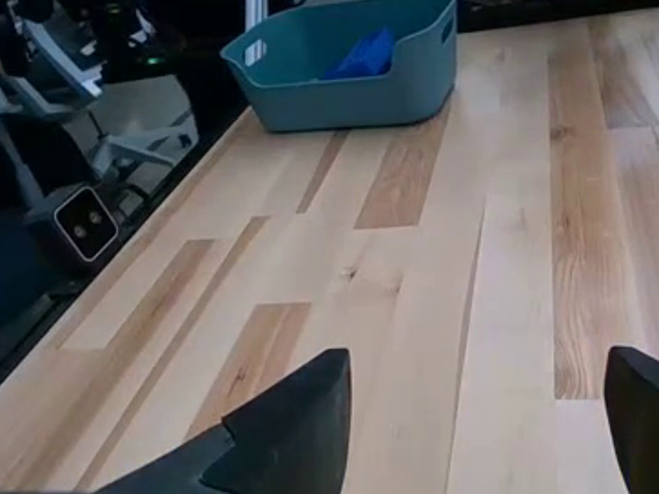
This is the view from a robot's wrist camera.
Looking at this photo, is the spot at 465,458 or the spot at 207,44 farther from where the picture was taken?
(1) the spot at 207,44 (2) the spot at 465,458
1
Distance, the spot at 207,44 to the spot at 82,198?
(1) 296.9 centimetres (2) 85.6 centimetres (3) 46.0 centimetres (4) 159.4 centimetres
3
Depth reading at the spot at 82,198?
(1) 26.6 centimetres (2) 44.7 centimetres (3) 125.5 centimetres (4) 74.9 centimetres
2
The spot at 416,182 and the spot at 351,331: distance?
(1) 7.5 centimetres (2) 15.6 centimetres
2
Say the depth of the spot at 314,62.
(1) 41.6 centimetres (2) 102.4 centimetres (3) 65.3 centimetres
3
